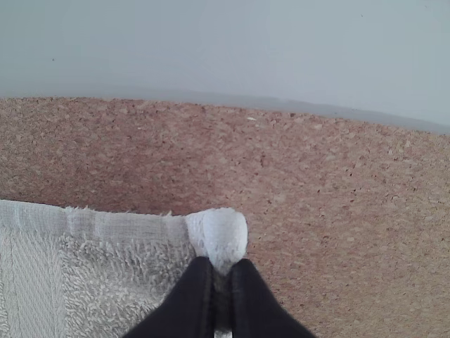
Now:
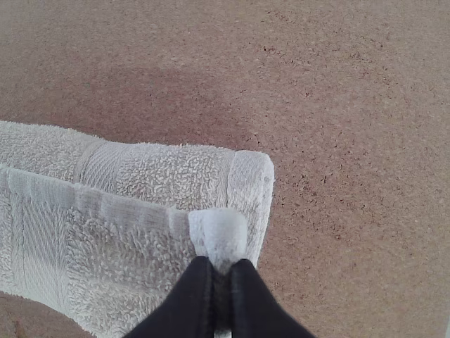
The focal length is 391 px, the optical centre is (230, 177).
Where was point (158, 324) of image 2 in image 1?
on the gripper
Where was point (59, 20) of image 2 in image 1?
out of view
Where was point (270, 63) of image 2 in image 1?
out of view
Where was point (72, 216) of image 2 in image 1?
moved
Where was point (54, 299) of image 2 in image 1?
moved
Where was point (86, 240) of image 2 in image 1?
moved
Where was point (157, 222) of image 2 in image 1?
moved
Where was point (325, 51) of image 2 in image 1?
out of view
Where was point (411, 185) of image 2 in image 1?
out of view
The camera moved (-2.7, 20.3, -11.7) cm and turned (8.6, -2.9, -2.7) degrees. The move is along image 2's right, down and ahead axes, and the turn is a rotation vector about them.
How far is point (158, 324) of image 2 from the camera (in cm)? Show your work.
Match in image 1: it moves with the camera, so can't triangulate
Estimated depth ≈ 5.6 cm
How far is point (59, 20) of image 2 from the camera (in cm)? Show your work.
Match in image 1: out of view, so can't triangulate
Estimated depth ≈ 23.0 cm
